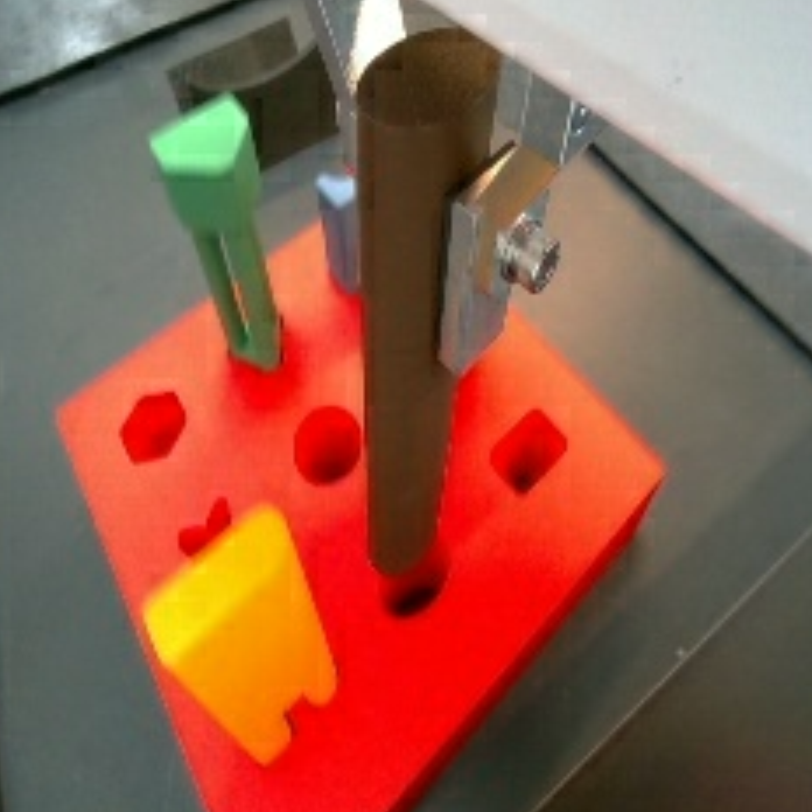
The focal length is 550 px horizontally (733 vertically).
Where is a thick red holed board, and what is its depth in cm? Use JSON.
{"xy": [547, 484], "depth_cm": 26.5}
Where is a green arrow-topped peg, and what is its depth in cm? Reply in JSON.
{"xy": [208, 162], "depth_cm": 22.4}
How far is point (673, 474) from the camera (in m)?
0.32
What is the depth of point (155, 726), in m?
0.27
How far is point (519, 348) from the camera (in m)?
0.30
